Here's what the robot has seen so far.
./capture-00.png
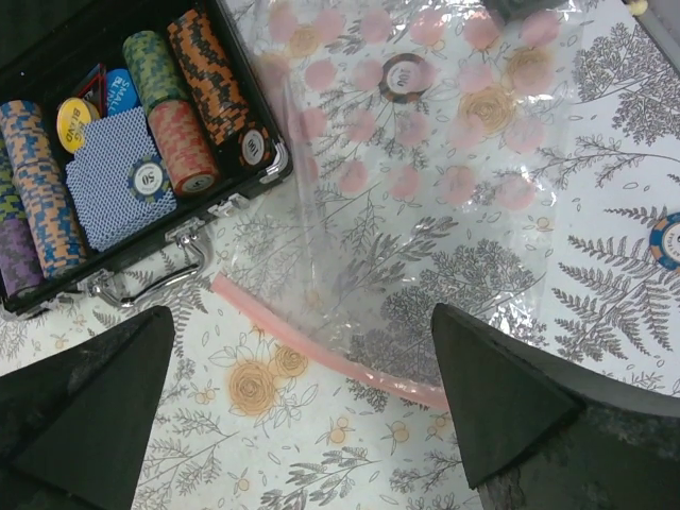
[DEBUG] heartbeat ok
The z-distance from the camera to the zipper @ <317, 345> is 35.8 centimeters.
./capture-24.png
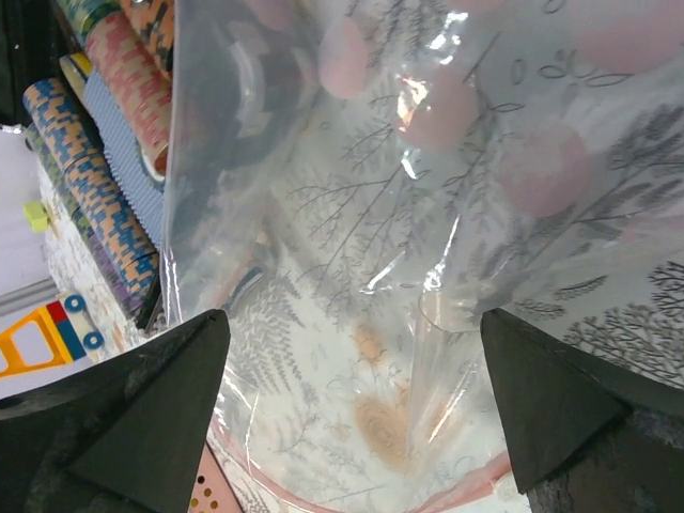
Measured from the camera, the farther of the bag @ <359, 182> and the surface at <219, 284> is the surface at <219, 284>.
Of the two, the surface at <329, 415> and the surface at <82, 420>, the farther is the surface at <329, 415>.
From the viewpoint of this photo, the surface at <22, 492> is 6.1 centimeters away.
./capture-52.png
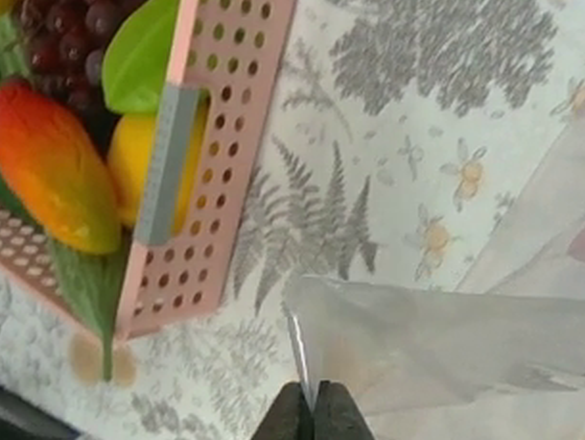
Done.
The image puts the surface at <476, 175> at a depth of 38.8 centimeters.
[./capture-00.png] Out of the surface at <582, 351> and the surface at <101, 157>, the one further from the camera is the surface at <101, 157>.
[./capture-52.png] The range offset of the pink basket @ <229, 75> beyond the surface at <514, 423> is 6.5 centimeters.
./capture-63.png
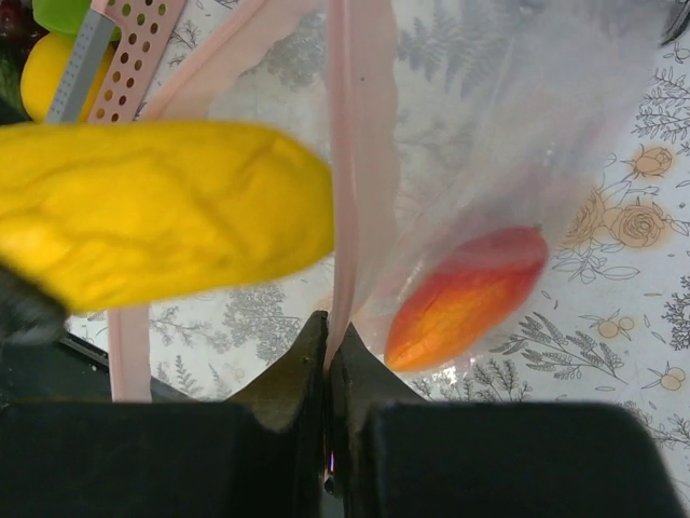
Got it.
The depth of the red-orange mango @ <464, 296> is 27.6 centimeters.
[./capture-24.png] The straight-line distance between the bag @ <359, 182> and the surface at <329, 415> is 15.4 centimeters.
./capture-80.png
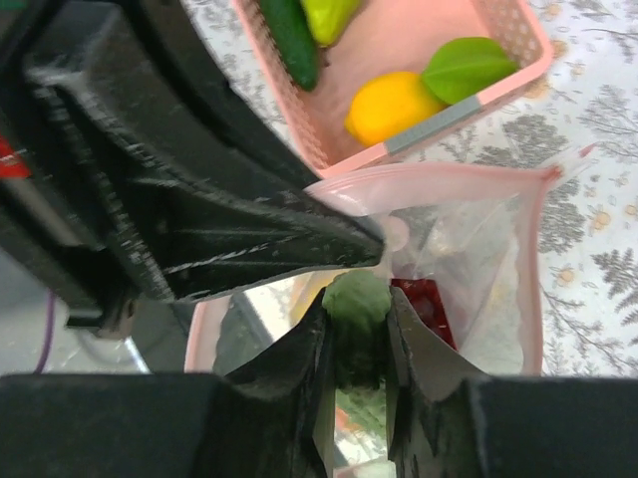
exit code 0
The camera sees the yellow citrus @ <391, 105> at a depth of 35.9 centimeters.
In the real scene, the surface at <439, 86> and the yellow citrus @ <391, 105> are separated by 4.2 centimeters, point to point.
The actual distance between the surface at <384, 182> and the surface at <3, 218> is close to 10.2 centimeters.
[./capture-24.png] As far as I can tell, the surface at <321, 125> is 19.2 centimeters from the camera.
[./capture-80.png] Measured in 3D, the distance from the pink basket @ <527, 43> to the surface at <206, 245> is 31.2 centimeters.
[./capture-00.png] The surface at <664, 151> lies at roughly 32.0 centimeters from the camera.
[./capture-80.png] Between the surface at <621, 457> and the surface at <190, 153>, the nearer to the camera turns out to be the surface at <621, 457>.
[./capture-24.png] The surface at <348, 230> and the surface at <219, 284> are 12.4 centimeters apart.
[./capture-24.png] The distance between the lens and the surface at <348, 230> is 20.2 centimeters.
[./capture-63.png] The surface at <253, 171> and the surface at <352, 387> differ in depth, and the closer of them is the surface at <352, 387>.
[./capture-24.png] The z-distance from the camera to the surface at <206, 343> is 12.8 centimeters.
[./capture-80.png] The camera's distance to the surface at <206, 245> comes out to 14.9 centimeters.
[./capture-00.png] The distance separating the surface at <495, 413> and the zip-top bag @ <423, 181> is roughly 26.6 centimeters.
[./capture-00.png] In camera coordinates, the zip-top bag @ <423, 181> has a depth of 35.4 centimeters.
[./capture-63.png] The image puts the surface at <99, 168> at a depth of 10.4 centimeters.
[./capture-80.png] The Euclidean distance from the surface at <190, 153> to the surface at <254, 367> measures 5.7 centimeters.
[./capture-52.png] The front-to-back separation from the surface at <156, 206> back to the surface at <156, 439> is 13.4 centimeters.
